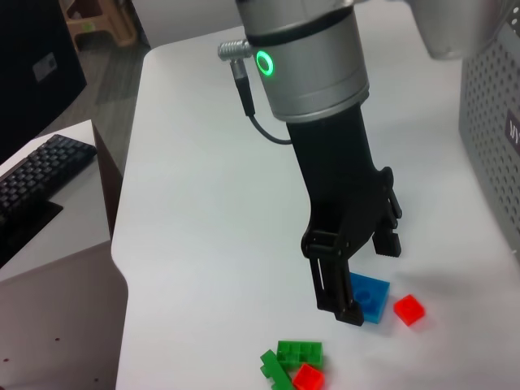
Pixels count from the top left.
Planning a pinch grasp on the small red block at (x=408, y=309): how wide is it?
Roughly 2 cm.
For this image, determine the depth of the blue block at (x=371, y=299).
Roughly 36 cm.
